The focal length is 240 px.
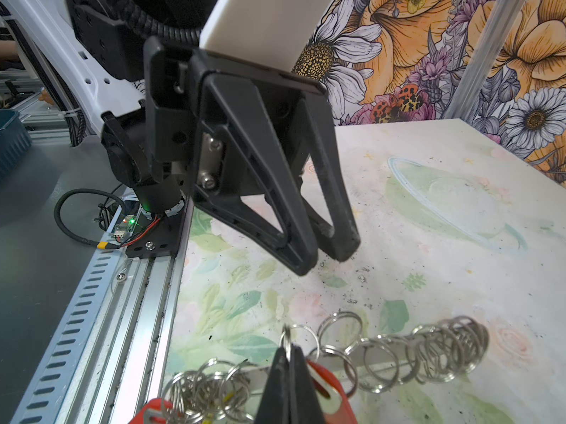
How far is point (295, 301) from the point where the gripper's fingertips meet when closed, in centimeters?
20.9

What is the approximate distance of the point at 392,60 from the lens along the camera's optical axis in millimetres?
617

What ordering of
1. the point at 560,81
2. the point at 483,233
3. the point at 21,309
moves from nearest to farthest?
the point at 21,309 < the point at 483,233 < the point at 560,81

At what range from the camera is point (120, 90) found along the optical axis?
11.82 inches

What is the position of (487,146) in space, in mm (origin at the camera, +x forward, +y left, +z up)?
(566, -492, 145)

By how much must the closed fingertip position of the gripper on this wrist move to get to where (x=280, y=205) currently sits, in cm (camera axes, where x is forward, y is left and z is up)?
(0.5, 0.2, 5.7)

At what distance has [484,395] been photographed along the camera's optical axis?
221 mm

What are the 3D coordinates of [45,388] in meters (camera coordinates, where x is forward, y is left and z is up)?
(0.234, 0.237, -0.165)

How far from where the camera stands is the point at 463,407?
0.215 meters

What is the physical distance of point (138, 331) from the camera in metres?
0.274

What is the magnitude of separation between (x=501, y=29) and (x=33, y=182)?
1.074 meters

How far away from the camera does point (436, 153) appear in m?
0.546

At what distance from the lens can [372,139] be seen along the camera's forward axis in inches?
23.21

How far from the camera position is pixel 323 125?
12.5 cm

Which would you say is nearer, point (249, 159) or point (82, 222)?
point (249, 159)

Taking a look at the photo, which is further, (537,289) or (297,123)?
(537,289)

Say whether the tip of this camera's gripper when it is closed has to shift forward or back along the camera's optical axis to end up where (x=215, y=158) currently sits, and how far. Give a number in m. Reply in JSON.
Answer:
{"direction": "forward", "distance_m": 0.026}

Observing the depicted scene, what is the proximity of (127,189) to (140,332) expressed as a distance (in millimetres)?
279

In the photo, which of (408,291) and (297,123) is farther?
(408,291)

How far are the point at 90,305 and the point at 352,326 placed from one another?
12.68 inches

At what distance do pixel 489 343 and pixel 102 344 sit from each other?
0.433 m

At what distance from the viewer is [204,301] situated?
297 mm

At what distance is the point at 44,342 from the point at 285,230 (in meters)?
0.343

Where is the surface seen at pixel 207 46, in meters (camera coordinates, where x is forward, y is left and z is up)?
(0.110, 0.033, 0.069)

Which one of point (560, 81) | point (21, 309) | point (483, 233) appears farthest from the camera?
point (560, 81)

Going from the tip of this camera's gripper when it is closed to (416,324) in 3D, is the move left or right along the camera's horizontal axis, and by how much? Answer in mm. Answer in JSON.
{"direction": "right", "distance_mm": 158}

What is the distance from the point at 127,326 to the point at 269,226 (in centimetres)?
27.2
